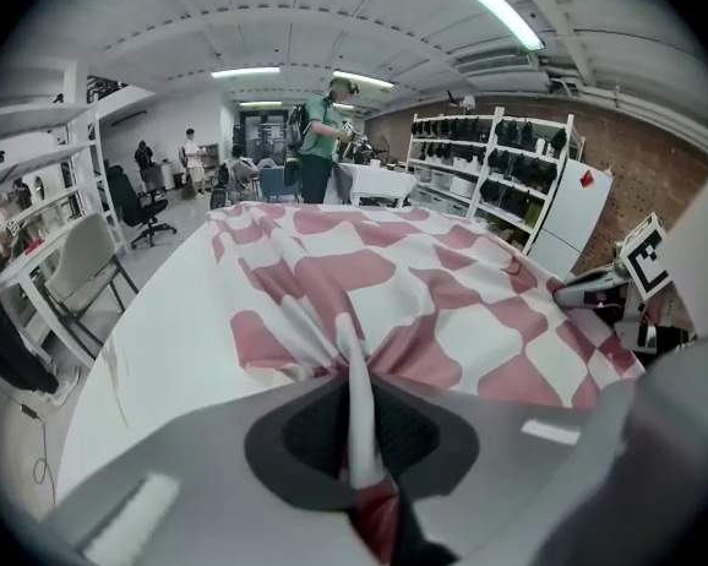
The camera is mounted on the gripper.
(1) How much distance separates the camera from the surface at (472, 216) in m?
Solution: 2.42
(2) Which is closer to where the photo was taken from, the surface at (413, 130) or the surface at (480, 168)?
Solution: surface at (480, 168)
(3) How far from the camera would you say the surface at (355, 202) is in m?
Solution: 1.70
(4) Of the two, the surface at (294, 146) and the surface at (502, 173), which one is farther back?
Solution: surface at (502, 173)
